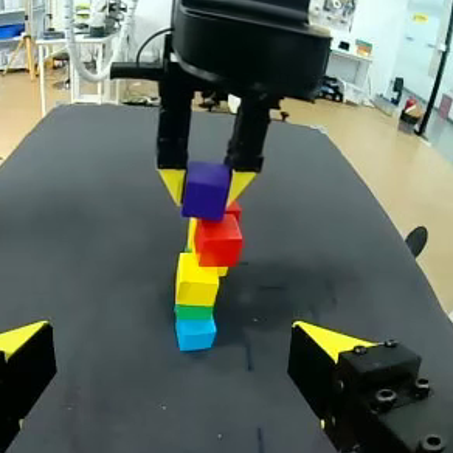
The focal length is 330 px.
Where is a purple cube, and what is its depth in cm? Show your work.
Pixel: (205, 188)
Opposite edges: (201, 219), (210, 163)
Size in the image = √((210 - 201)² + (219 - 163)²) = 57 px
Real size ≈ 4.2 cm
Depth = focal length · real size / size in the image = 330 · 4.2 / 57 = 24.3 cm
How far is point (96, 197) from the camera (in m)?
0.459
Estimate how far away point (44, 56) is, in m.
2.056
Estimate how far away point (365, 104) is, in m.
4.130
